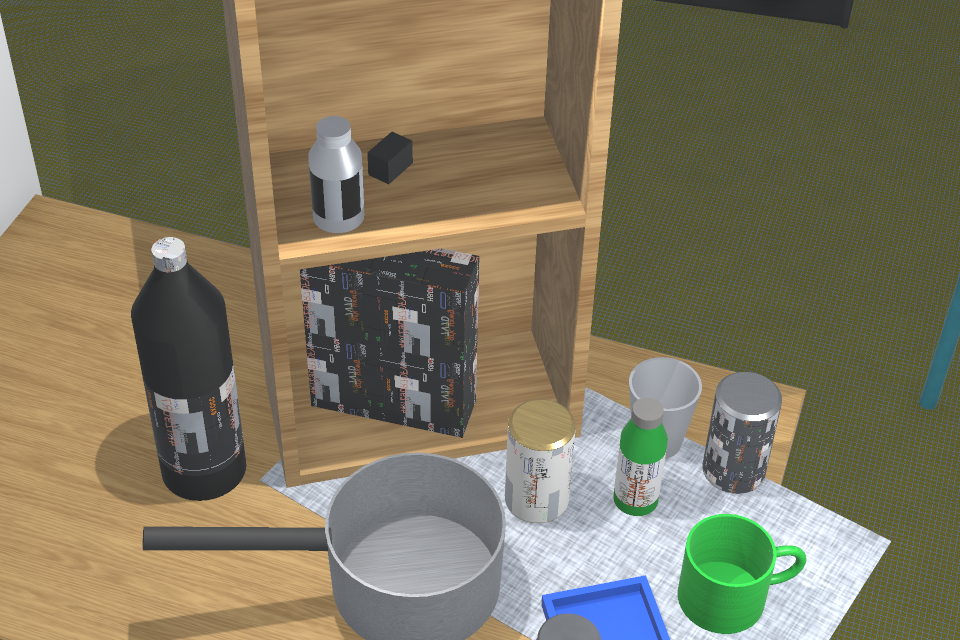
the block at (390,157) distance from viewpoint (m): 1.49
estimated depth of the bottle at (188,377) (m): 1.51
distance from camera to the can at (741,432) (m): 1.59
range delta the spot at pixel (623,51) minus the spot at pixel (426,518) (m): 1.62
distance from the bottle at (188,377) to the can at (741,432) (m): 0.54
